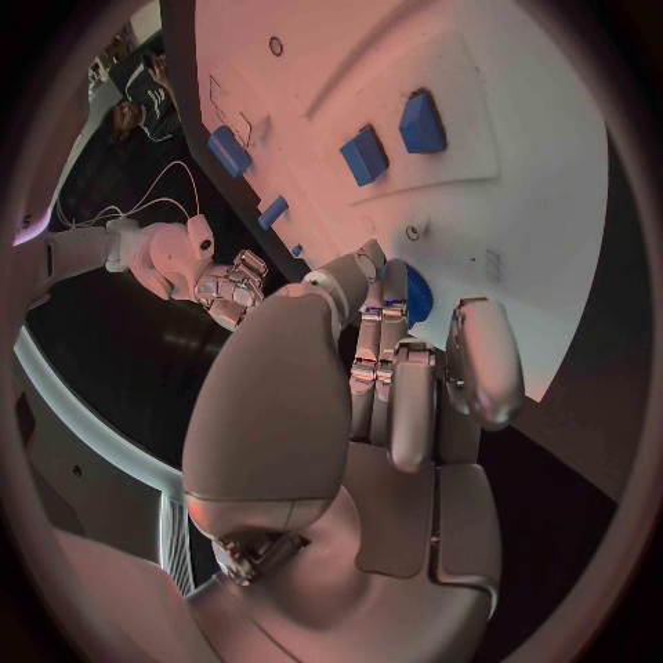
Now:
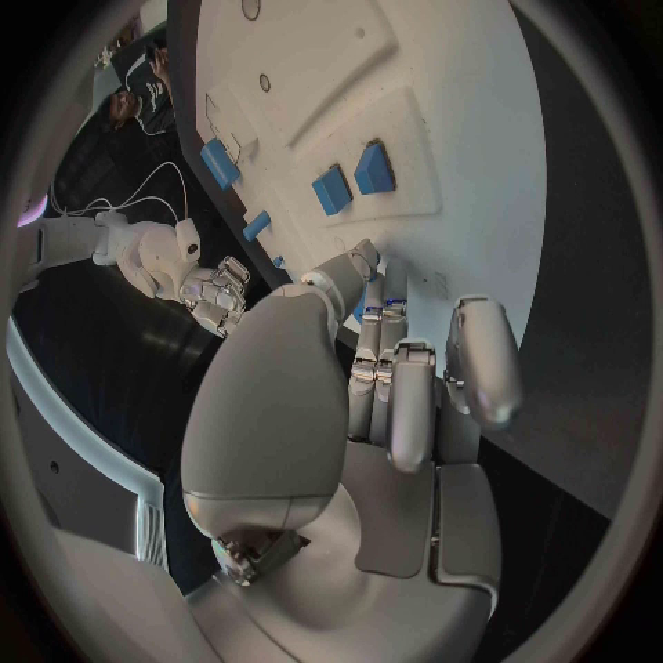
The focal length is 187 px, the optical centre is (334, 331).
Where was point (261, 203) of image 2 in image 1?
[276, 188]
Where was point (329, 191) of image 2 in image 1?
[363, 155]
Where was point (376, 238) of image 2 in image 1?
[414, 213]
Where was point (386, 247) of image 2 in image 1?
[426, 224]
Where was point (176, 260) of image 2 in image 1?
[189, 258]
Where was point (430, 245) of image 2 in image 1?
[482, 217]
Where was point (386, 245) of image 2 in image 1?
[426, 220]
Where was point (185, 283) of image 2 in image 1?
[200, 282]
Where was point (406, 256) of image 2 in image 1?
[452, 231]
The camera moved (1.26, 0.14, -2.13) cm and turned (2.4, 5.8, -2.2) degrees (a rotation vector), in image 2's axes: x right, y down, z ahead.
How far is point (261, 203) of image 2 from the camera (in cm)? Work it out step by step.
Match in image 1: (276, 188)
Lens distortion: too large to triangulate
Depth by eye ≈ 22.1 cm
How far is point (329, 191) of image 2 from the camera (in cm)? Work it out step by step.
Match in image 1: (363, 155)
Lens distortion: too large to triangulate
Depth by eye ≈ 10.7 cm
